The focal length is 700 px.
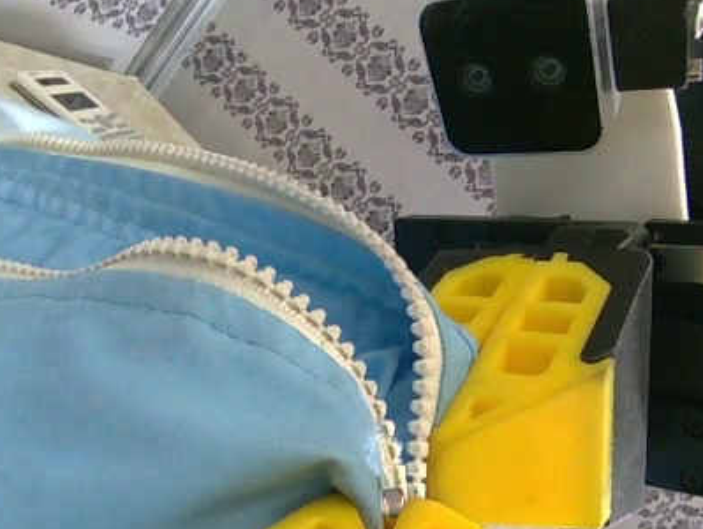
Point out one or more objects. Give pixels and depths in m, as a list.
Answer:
- white zipper (263,283): 0.111 m

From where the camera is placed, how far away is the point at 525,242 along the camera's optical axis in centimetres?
18.3

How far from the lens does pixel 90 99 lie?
68.0 cm

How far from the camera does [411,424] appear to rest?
112 mm

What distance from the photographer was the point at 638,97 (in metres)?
0.169

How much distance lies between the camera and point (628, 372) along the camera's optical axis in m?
0.136

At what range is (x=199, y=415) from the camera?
95mm

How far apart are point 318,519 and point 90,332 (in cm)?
4.9

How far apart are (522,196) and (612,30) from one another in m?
0.052

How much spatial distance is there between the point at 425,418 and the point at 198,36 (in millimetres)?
862

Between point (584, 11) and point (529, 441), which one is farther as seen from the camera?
point (584, 11)

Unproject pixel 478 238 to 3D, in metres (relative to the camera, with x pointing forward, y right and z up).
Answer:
(0.190, 0.035, 0.007)

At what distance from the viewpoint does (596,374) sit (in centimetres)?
12.3

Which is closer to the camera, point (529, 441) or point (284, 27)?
point (529, 441)

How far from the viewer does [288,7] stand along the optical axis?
0.842 m

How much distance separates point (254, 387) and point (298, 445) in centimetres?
1.2

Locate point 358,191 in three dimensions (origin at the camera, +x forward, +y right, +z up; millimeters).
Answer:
(819, 9, 85)

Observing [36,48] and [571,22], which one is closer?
[571,22]
